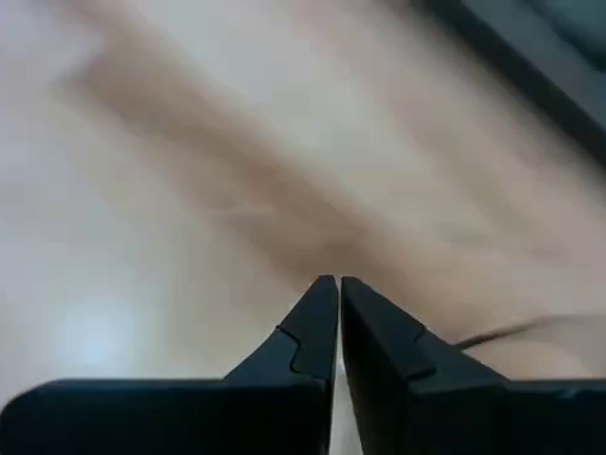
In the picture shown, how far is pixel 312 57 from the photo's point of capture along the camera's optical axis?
20.9cm

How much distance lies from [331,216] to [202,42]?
107 millimetres

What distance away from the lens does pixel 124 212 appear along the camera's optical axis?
19.1cm

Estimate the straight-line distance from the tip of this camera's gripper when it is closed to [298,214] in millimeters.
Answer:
96

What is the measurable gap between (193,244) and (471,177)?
5.73 inches

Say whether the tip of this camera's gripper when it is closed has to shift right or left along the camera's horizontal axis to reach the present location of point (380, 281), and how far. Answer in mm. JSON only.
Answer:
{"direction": "right", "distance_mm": 27}

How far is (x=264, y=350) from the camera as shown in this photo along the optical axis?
67 millimetres

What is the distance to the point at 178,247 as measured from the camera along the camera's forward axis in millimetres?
193

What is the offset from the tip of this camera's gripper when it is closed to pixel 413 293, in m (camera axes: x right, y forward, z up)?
(0.044, 0.096, -0.015)

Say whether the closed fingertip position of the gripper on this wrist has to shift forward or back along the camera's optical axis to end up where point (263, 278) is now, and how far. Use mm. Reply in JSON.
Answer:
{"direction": "forward", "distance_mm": 88}

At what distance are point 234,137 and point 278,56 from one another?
4.8cm

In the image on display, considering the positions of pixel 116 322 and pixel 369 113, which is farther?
pixel 369 113

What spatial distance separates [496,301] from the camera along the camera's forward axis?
0.689 feet

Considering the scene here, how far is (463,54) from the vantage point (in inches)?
8.64

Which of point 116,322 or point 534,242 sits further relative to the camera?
point 534,242

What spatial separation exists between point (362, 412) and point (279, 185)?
0.444 feet

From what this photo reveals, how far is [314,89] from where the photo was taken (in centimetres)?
20.8

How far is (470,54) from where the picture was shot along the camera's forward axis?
220 millimetres

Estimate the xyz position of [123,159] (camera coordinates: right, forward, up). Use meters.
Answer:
(-0.085, 0.193, 0.032)

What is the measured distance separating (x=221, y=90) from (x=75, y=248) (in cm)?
10.1

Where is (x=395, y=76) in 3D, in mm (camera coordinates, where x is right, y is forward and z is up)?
(49, 214, 79)

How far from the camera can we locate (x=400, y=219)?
0.681ft

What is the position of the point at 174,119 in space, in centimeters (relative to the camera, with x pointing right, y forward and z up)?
(-6.2, 19.8, 5.2)

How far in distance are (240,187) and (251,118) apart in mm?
35

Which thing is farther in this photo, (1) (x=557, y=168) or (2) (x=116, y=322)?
(1) (x=557, y=168)
